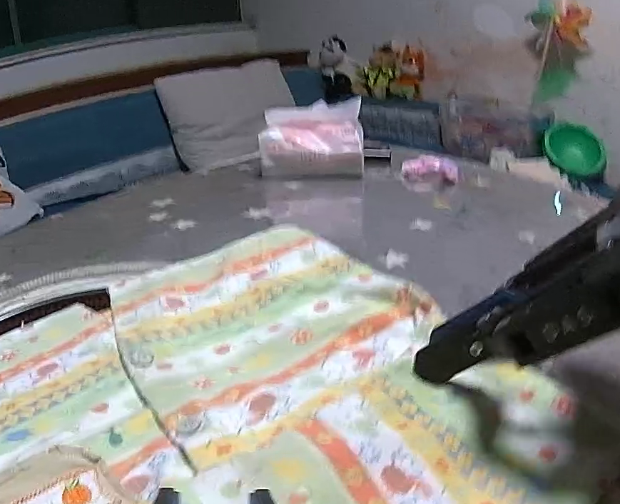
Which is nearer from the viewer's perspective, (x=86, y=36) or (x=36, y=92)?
(x=36, y=92)

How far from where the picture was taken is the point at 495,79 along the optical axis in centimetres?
208.3

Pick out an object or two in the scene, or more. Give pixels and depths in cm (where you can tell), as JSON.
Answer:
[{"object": "tissue pack", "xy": [310, 146], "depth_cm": 63.1}, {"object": "green bowl", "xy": [575, 150]}, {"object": "beige pocket", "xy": [40, 500], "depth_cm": 17.4}]

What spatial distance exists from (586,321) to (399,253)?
21.6 cm

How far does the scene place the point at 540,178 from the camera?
23.64 inches

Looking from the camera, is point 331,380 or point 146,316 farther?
point 146,316

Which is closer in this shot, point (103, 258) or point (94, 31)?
point (103, 258)

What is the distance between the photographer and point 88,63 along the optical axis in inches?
89.11

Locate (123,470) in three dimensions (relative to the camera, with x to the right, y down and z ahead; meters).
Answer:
(-0.076, 0.088, 0.194)

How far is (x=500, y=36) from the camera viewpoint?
201.1cm

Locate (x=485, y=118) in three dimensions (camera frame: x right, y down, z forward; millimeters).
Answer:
(651, -512, 1848)

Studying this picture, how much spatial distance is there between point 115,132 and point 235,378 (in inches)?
68.78

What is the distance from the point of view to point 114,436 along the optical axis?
0.214m

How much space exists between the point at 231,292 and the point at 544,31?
207.3 cm

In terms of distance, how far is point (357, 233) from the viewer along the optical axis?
1.405ft

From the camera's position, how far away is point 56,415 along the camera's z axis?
22.9 cm

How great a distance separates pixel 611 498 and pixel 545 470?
0.104 ft

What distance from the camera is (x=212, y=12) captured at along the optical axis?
9.298ft
